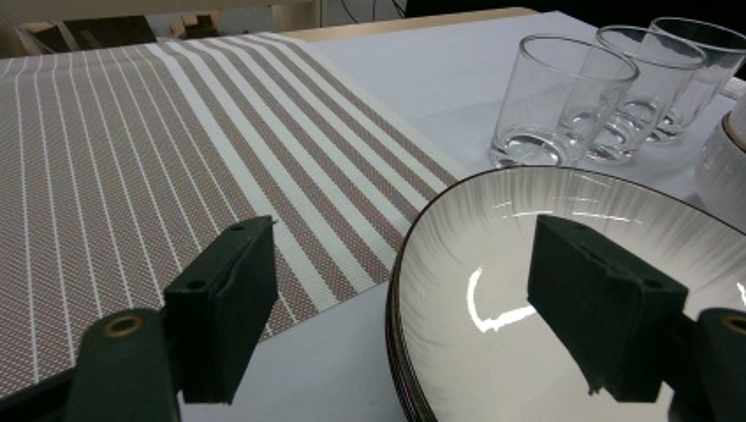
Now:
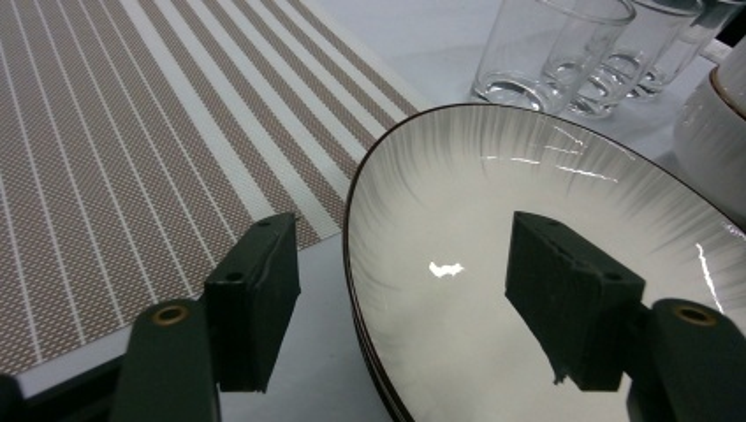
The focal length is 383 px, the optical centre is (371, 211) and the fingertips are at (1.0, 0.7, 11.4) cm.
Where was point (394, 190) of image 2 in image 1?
[437, 256]
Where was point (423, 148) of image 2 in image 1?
[458, 213]
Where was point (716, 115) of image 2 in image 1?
[735, 157]
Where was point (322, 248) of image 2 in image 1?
[360, 302]
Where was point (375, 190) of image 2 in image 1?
[419, 258]
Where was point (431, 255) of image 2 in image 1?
[475, 312]
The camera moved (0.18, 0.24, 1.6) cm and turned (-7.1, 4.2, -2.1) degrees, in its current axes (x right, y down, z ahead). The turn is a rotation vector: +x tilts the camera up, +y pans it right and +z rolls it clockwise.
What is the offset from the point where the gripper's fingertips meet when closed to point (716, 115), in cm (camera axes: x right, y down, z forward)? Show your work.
Same point in image 1: (735, 157)
Lens distortion: small
Without the rotation = (735, 157) rotated by (7.1, -4.2, 2.1) degrees = (695, 125)
Disparity in x = 695 - 716 = -21 px
Pixels from centre = 695 - 371 = 324 px
Depth = (focal length · move right - pixels from centre · move ahead) / disparity = (383 · 0.18 - 324 · 1.6) / (-21) = (68.94 - 518.4) / (-21) = -449.46 / (-21) = 21.4 cm
Right of the camera ≈ 19.5 cm
Down from the camera ≈ -5.5 cm
Offset = (right, down, depth) - fingertips = (19.5, -5.5, 21.4) - (1.0, 0.7, 11.4) = (18.5, -6.2, 10.0) cm
Between the fingers? no
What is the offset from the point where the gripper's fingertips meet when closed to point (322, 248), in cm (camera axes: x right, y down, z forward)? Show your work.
Same point in image 1: (360, 302)
Lens distortion: small
Without the rotation = (360, 302) rotated by (7.1, -4.2, 2.1) degrees = (330, 252)
Disparity in x = 330 - 322 = 8 px, too small to triangulate
Depth ≈ 18.1 cm
Right of the camera = (x - centre x) · depth / focal length = (322 - 371) · 18.1 / 383 = -2.3 cm
Down from the camera = (y - centre y) · depth / focal length = (248 - 211) · 18.1 / 383 = 1.7 cm
Offset = (right, down, depth) - fingertips = (-2.3, 1.7, 18.1) - (1.0, 0.7, 11.4) = (-3.3, 1.0, 6.7) cm
Between the fingers? no
